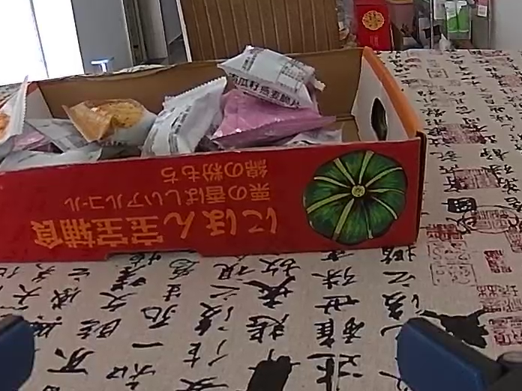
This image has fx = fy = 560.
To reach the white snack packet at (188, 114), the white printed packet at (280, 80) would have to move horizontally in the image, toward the left.
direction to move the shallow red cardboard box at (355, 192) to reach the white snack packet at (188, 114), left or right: left
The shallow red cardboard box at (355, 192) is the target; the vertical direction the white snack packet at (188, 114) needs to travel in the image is down.
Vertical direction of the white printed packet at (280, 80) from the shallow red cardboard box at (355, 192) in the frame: up
